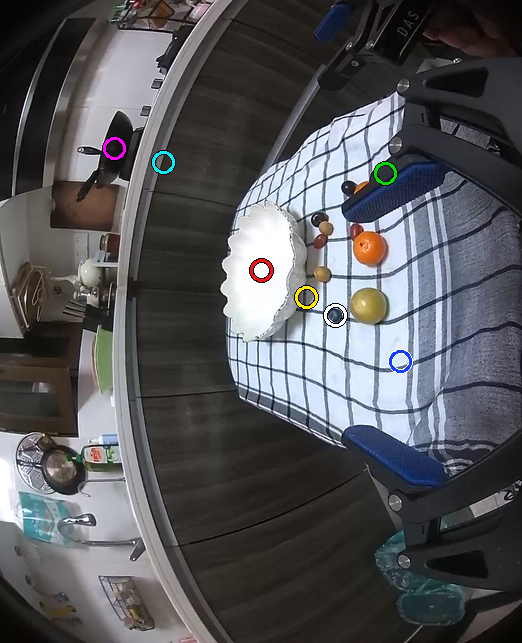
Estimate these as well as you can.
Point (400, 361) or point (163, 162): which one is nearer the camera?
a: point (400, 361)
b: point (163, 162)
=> a
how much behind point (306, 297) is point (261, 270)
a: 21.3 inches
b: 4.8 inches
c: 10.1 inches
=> b
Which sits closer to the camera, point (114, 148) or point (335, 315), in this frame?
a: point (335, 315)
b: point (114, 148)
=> a
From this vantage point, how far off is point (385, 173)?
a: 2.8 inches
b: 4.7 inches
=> a
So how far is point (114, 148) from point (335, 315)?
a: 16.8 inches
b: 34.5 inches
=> b
